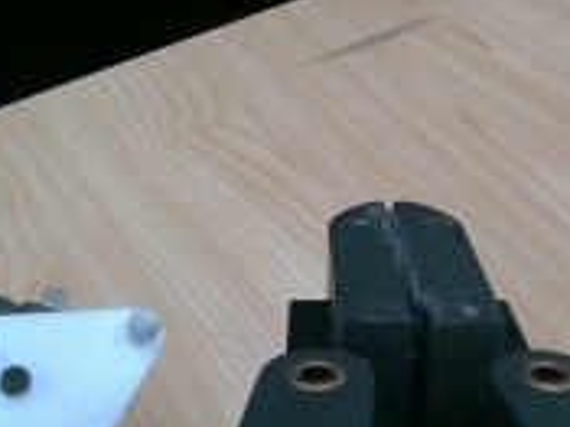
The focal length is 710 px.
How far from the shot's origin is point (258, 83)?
405mm

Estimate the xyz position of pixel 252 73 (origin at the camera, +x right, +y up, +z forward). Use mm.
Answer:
(-18, 81, 413)

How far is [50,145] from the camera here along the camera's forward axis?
0.382 m

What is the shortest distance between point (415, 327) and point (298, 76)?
0.338 m

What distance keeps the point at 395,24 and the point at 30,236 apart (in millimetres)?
246

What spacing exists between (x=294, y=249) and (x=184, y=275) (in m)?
0.048

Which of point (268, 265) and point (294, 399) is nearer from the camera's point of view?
point (294, 399)

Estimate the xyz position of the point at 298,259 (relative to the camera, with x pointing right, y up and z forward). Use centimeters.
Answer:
(0.6, -2.0, 30.4)

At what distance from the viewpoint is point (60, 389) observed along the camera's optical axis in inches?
4.29

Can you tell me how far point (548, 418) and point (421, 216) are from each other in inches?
1.62

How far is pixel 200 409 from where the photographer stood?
0.256 metres

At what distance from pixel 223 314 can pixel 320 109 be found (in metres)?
0.141

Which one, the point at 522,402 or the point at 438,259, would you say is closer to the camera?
the point at 522,402

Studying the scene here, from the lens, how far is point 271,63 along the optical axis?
0.416 metres

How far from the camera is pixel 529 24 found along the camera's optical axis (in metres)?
0.419

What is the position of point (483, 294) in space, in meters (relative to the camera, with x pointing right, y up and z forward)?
(0.023, -0.009, 0.080)

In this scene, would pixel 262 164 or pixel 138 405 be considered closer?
pixel 138 405

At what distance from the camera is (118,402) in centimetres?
11.4

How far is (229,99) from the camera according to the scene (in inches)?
15.55

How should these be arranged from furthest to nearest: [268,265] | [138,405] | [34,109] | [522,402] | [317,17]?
1. [317,17]
2. [34,109]
3. [268,265]
4. [138,405]
5. [522,402]

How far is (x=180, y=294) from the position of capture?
0.296m

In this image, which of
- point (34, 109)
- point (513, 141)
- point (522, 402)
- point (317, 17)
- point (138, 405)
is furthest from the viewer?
point (317, 17)
